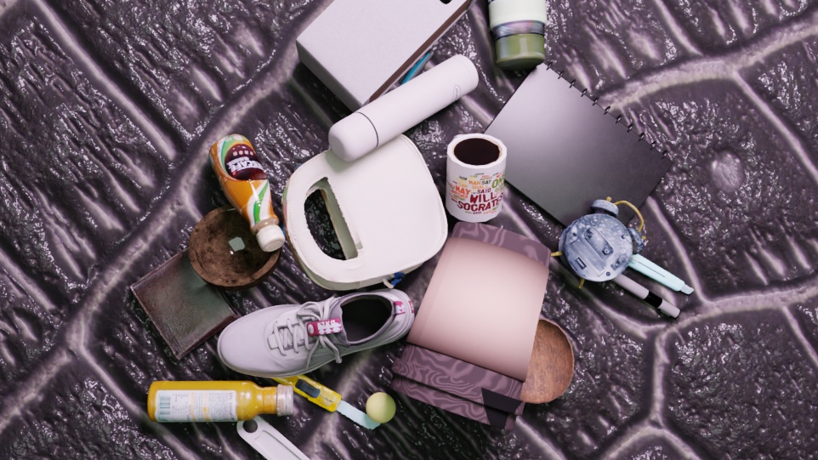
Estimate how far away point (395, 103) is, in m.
0.963
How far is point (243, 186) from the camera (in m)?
0.975
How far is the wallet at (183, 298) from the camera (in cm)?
104.6
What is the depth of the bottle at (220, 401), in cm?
103.0
